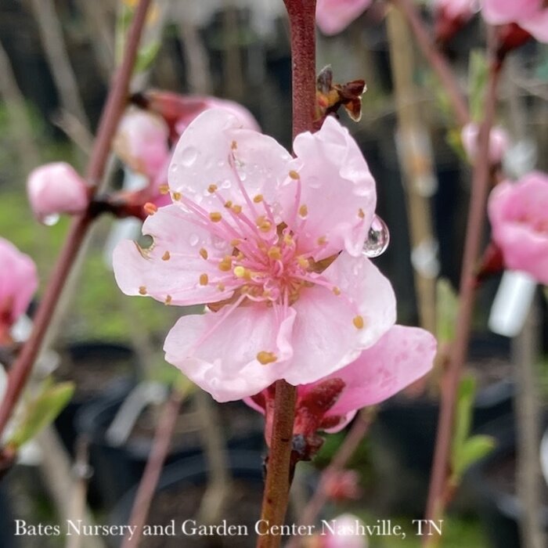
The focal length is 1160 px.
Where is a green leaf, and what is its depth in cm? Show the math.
Pixel: (41, 411)
Edges: (10, 445), (67, 382)
Span in the image = √((67 - 10)² + (445 - 382)²) = 85 px
True span ≈ 1.6 cm
Distance = focal length × true span / span in the image = 1160 × 1.6 / 85 = 21.8 cm
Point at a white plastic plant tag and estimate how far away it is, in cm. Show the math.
Pixel: (512, 303)
Edges: (502, 334), (521, 272)
Span in the image = √((521 - 502)² + (334 - 272)²) = 65 px
True span ≈ 1.7 cm
Distance = focal length × true span / span in the image = 1160 × 1.7 / 65 = 30.3 cm
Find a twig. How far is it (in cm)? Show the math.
Pixel: (465, 295)
Edges: (434, 518), (492, 37)
Span in the image = √((492 - 434)² + (518 - 37)²) = 484 px
True span ≈ 10.1 cm
Distance = focal length × true span / span in the image = 1160 × 10.1 / 484 = 24.2 cm
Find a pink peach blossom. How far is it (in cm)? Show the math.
Pixel: (264, 257)
Edges: (252, 130), (273, 381)
Span in the image = √((273 - 252)² + (381 - 130)²) = 252 px
True span ≈ 3.6 cm
Distance = focal length × true span / span in the image = 1160 × 3.6 / 252 = 16.6 cm
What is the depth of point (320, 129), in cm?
15.5
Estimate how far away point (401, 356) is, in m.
0.169
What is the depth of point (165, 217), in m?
0.167
